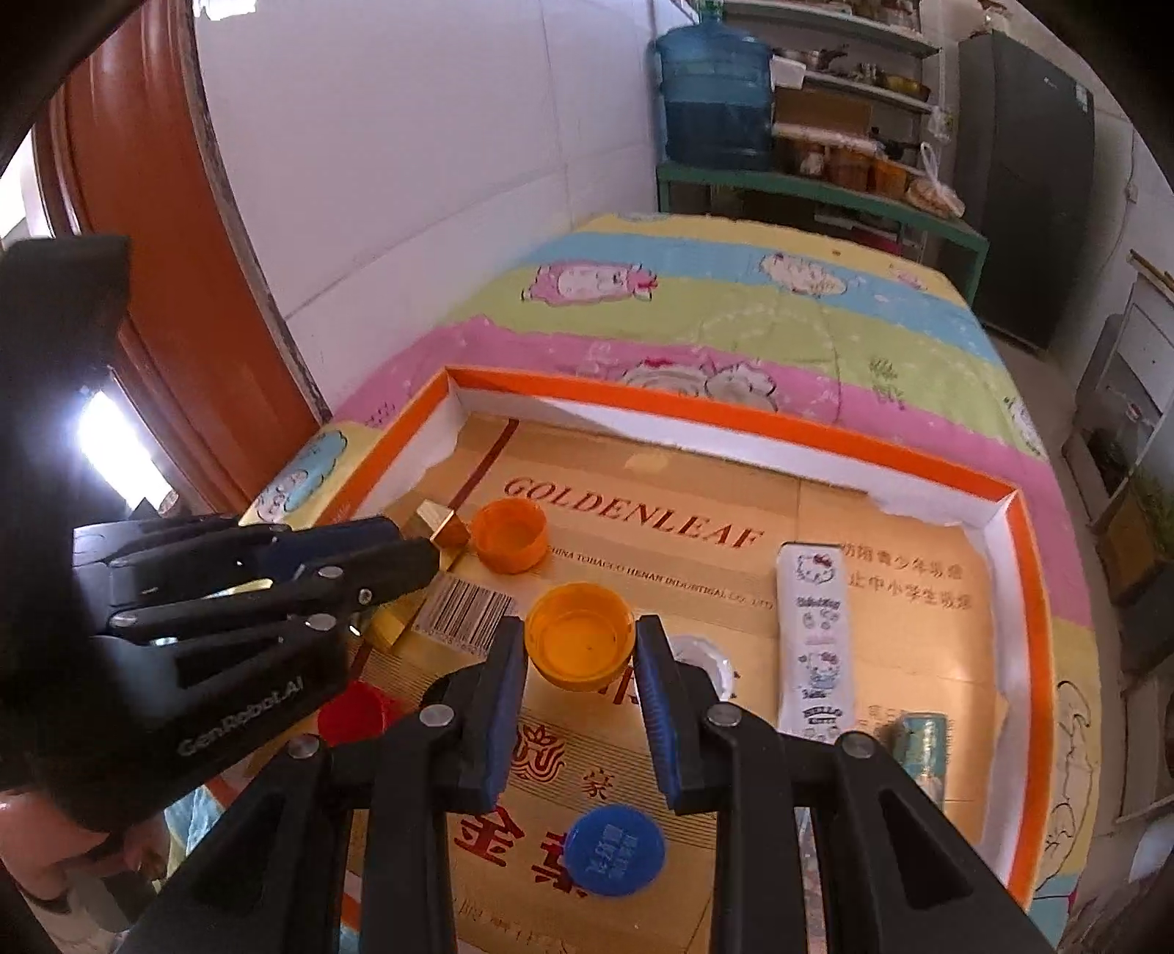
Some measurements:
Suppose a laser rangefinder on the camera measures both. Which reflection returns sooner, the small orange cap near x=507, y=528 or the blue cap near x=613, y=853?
the blue cap

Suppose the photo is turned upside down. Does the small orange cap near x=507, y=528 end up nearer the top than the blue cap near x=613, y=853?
no

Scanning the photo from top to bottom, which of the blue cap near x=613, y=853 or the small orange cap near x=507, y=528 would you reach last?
the blue cap

